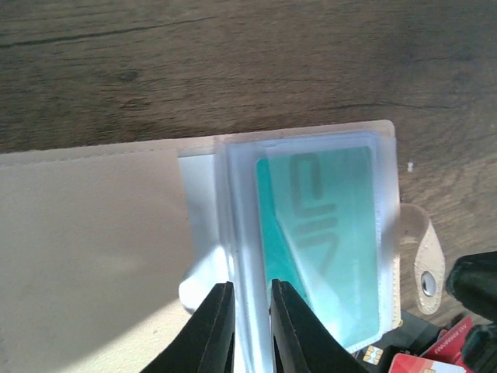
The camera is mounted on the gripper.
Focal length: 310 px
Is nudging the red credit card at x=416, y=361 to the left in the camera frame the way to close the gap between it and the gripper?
Yes.
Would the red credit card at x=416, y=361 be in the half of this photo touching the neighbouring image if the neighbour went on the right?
Yes.
